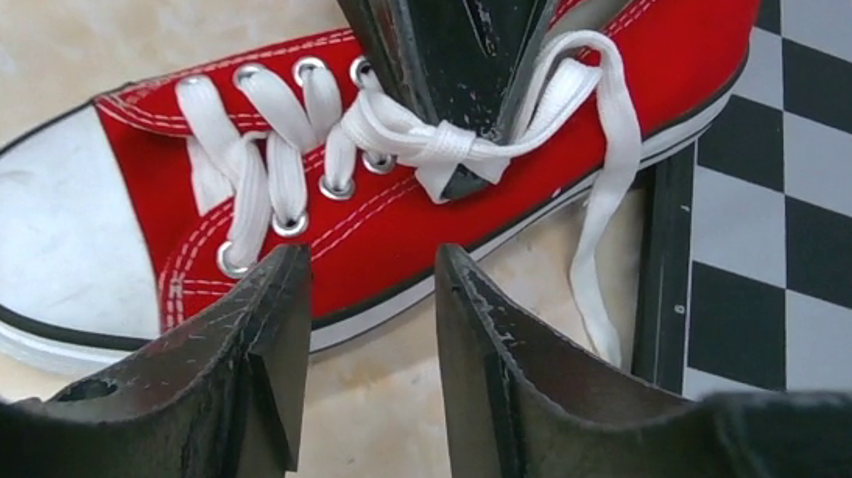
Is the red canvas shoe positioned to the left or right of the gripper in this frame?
Left.
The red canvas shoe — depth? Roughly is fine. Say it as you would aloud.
Seventeen centimetres.
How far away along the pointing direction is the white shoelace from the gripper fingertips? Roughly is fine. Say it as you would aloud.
Three centimetres.
